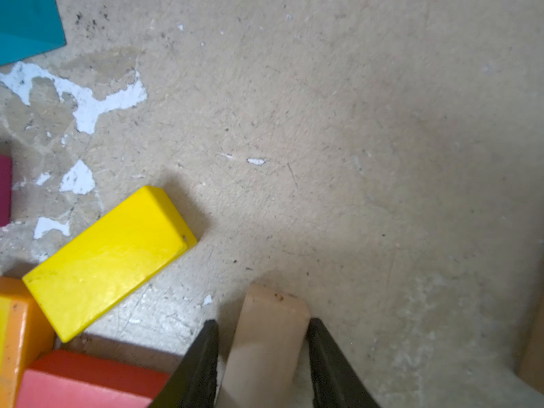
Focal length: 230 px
Input: Of left or right, which half of the picture contains the orange block at (2, 330)?
Output: left
Input: Of the two sideways gaps around the red block at (68, 380), is the gap to the left border the smaller one?
Output: yes
Input: For a grab at the centre of this view, which way should the robot correct to get the red block at (68, 380), left or right?
Output: left
